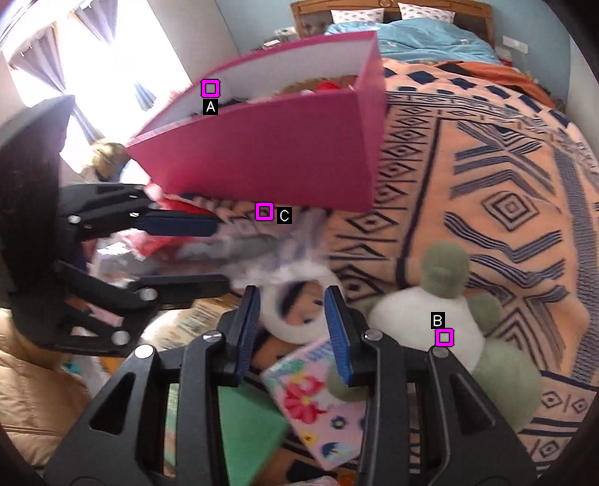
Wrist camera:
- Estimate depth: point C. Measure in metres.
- ~0.223 m
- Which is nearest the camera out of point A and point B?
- point B
